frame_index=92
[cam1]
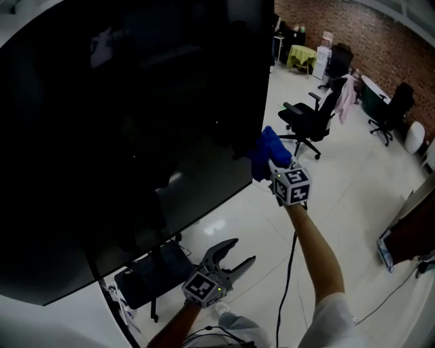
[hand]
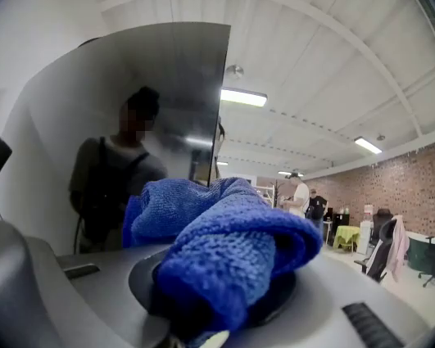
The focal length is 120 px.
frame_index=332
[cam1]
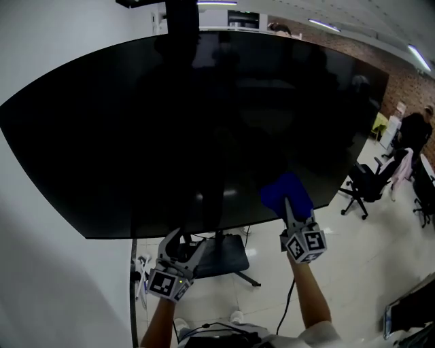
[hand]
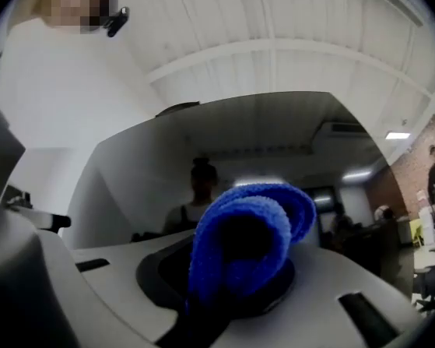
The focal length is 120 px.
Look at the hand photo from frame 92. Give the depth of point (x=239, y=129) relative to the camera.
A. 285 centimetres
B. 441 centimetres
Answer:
A
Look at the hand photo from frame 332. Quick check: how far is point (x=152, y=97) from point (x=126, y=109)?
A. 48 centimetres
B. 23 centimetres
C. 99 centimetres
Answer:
A
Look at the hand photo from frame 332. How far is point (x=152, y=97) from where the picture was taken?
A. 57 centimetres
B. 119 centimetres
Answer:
B
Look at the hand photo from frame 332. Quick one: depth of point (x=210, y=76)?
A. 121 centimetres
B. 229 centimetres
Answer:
A
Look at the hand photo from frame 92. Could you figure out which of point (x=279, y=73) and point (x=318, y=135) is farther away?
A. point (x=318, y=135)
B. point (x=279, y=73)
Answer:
A
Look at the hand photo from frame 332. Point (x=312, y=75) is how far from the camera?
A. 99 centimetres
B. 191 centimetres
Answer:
A
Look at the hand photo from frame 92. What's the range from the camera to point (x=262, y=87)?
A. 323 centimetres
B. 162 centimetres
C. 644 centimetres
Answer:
B
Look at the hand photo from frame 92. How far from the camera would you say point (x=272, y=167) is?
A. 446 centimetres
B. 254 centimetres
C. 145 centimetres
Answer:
A
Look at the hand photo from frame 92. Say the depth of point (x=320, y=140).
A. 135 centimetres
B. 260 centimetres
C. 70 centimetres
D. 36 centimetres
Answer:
B
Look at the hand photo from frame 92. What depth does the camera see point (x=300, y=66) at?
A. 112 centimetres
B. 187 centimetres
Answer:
A
